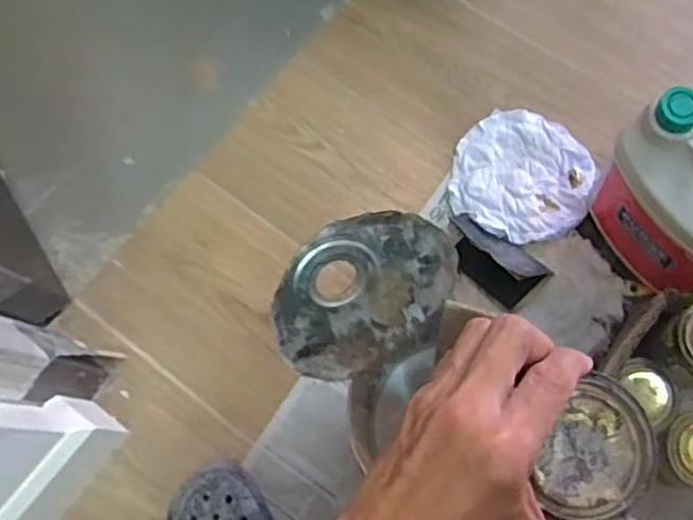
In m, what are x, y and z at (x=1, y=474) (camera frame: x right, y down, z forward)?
(-0.296, 0.185, 0.680)

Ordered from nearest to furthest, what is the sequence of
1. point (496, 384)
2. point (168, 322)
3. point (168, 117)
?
point (496, 384)
point (168, 322)
point (168, 117)

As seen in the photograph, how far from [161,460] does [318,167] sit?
0.375 metres

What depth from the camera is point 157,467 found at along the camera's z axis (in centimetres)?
80.3

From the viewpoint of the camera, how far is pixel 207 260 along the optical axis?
0.871 m

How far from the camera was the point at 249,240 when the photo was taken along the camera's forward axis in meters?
0.865

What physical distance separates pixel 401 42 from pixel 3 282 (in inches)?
21.22

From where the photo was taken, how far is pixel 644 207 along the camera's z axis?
2.139 ft

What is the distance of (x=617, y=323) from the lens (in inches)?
29.60

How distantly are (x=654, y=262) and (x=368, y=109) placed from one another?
408 millimetres

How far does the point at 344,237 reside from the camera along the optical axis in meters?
0.520

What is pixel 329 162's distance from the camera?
87.9 cm

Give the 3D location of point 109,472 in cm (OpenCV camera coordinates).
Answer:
(-25.2, 22.8, 82.6)

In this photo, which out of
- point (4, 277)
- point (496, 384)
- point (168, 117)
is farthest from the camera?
point (168, 117)

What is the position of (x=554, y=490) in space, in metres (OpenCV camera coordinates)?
(0.099, 0.109, 0.325)

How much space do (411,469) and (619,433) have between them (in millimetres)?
108

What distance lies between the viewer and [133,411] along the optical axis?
82.7 cm

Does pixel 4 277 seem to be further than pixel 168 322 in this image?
No

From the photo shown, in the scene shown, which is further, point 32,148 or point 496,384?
point 32,148

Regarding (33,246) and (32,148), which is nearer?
(33,246)

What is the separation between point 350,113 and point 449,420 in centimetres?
65.9

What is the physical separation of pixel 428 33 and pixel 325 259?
0.501 m

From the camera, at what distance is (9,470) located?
2.250 feet
